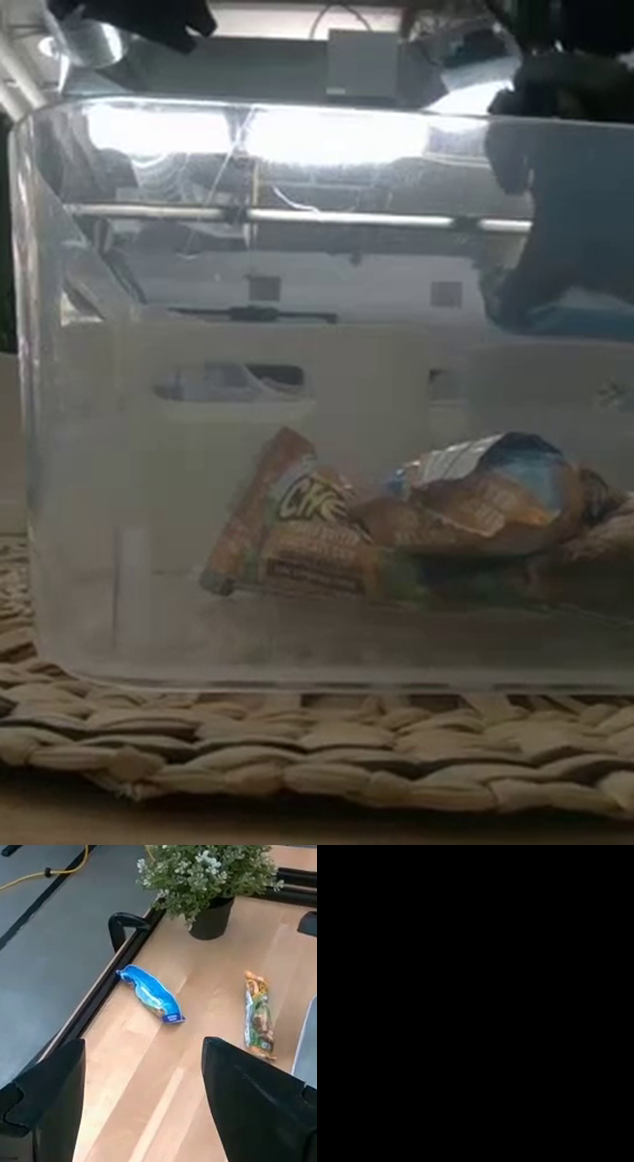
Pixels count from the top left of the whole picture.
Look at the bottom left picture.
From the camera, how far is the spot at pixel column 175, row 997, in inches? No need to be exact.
That's 23 inches.
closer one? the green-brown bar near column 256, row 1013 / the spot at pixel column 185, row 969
Looks like the green-brown bar near column 256, row 1013.
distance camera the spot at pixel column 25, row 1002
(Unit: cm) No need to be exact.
Close to 173 centimeters.
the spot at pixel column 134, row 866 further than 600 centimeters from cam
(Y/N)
N
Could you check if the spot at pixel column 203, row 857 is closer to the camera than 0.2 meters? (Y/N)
N
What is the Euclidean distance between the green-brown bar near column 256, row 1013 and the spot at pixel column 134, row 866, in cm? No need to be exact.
roughly 213 centimeters
